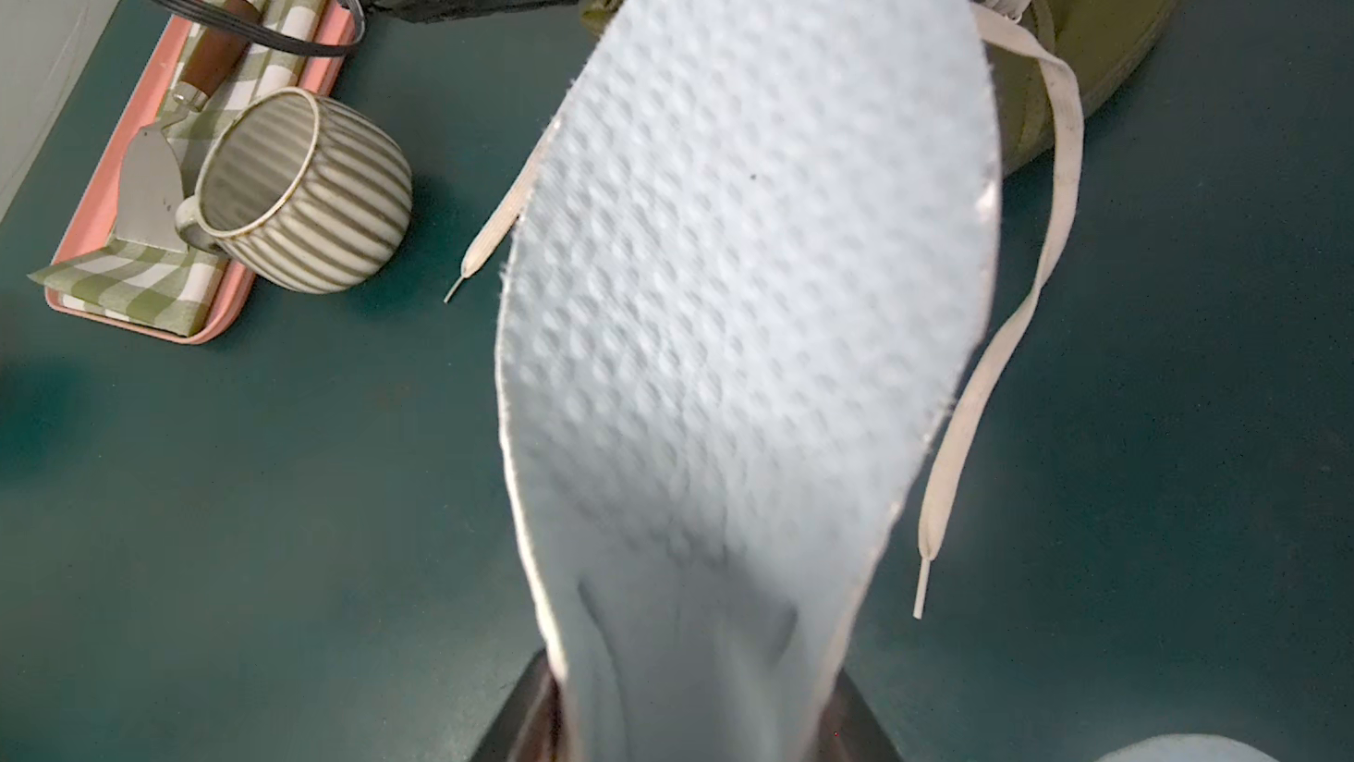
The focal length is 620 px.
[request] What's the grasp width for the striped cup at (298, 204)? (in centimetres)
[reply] 11.6 centimetres
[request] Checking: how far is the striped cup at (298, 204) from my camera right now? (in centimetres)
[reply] 32.4 centimetres
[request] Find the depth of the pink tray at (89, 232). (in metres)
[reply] 0.497 metres
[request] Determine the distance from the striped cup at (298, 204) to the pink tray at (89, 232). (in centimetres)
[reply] 32.0 centimetres
